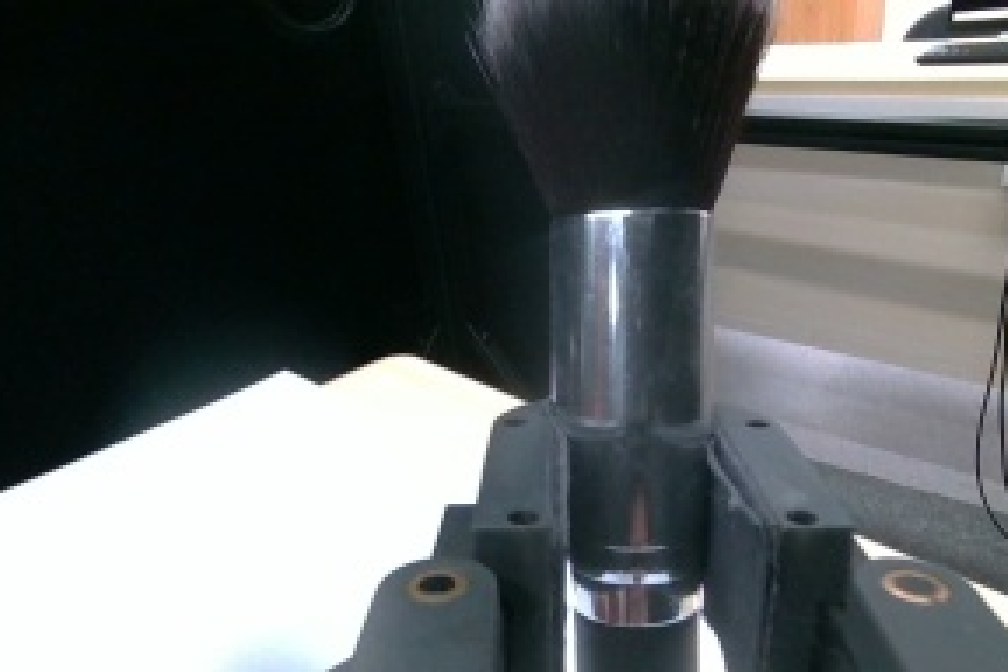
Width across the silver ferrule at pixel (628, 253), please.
About 0.018 metres across.
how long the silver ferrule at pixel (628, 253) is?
Estimated 0.052 metres.
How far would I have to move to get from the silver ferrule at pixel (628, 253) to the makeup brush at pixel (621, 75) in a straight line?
Around 0.019 metres.
